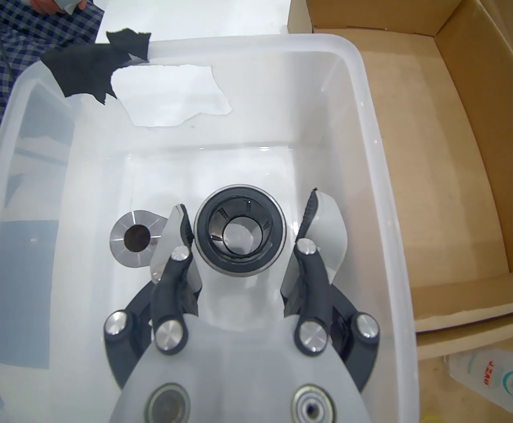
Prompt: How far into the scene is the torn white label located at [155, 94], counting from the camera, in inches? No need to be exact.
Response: Approx. 5 in

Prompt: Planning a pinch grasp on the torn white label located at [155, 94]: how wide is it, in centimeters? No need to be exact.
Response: Approx. 7 cm

